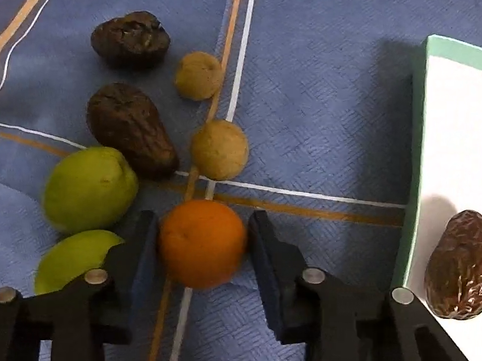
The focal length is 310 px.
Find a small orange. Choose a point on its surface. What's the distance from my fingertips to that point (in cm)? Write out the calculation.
Where the fingertips would meet: at (202, 224), depth ≈ 12.9 cm
Small orange: at (202, 235), depth ≈ 10.2 cm
Forward = object depth − fingertip depth = 10.2 − 12.9 = -2.7 cm
Right of the fingertips ≈ 0.0 cm
Down from the fingertips ≈ -0.4 cm
Distance = √(forward² + right² + down²) = √((-2.7)² + 0.0² + (-0.4)²) = 2.7 cm
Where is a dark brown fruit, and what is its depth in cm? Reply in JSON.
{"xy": [122, 119], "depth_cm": 13.7}
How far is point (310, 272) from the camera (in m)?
0.077
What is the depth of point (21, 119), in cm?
19.0
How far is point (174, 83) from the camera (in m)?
0.167
